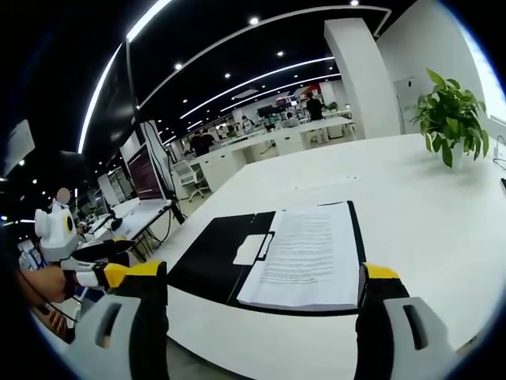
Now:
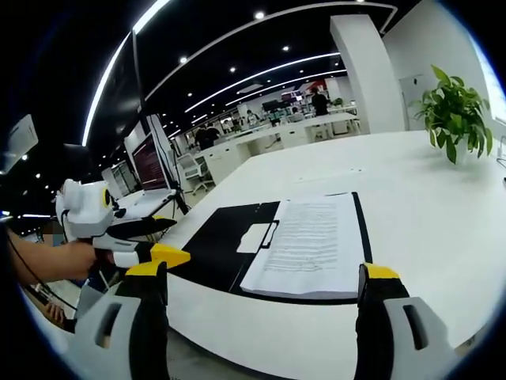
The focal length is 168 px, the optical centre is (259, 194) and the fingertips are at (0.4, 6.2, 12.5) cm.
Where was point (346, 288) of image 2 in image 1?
[342, 301]
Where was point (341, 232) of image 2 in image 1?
[337, 243]
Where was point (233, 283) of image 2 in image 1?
[230, 296]
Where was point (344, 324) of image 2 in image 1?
[341, 333]
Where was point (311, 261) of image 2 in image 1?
[307, 274]
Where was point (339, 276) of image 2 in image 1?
[335, 288]
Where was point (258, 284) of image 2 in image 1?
[255, 297]
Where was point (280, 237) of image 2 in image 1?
[275, 249]
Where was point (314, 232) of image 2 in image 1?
[309, 243]
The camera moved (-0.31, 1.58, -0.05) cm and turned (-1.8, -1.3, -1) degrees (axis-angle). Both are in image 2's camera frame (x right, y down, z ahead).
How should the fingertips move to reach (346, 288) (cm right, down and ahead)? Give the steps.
In image 1: (342, 301)
Lens distortion: too large to triangulate
Depth by eye ≈ 19.2 cm
Right of the camera ≈ 12.8 cm
Down from the camera ≈ 13.8 cm
Offset = (right, down, depth) − fingertips = (12.8, 13.8, 19.2) − (0.4, 6.2, 12.5) = (12.4, 7.6, 6.7) cm
Is that point where the fingertips would close? no
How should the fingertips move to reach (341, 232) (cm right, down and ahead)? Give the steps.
In image 1: (337, 243)
Lens distortion: too large to triangulate
Depth by eye ≈ 30.4 cm
Right of the camera ≈ 16.7 cm
Down from the camera ≈ 7.7 cm
Offset = (right, down, depth) − fingertips = (16.7, 7.7, 30.4) − (0.4, 6.2, 12.5) = (16.3, 1.5, 17.9) cm
Is that point where the fingertips would close? no
